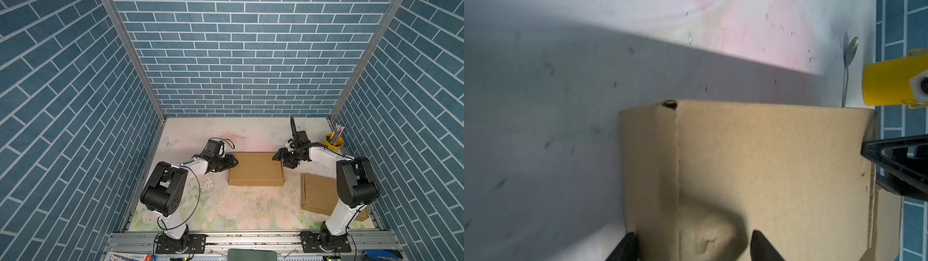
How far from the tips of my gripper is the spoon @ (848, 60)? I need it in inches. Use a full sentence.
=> The spoon @ (848, 60) is located 16.5 inches from the end effector's fingertips.
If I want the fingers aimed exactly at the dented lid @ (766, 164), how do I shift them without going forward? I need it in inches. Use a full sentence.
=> To center the dented lid @ (766, 164) on the tool axis, the gripper moves 1.7 inches right and 1.0 inches up.
